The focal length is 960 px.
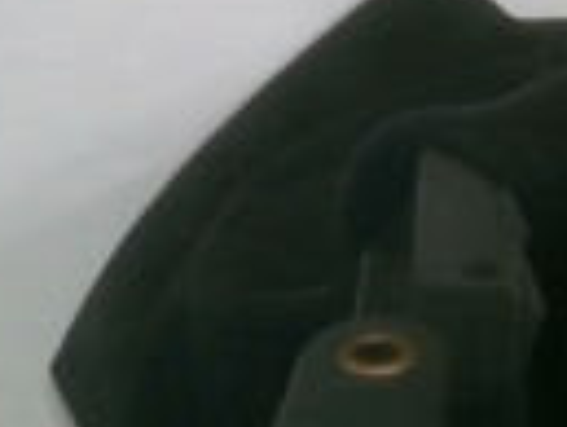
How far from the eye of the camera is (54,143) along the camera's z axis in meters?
0.24

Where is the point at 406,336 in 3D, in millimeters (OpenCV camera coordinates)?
(10, 9, 74)

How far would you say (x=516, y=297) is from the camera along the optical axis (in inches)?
3.10

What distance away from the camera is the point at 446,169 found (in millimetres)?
110

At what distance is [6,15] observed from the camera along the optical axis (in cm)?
25.7

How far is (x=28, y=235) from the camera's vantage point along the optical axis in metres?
0.23

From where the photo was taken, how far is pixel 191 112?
0.25 metres

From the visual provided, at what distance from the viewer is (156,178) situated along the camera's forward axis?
0.24 m

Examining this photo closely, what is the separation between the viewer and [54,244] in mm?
225

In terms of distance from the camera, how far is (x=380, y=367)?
0.07 m
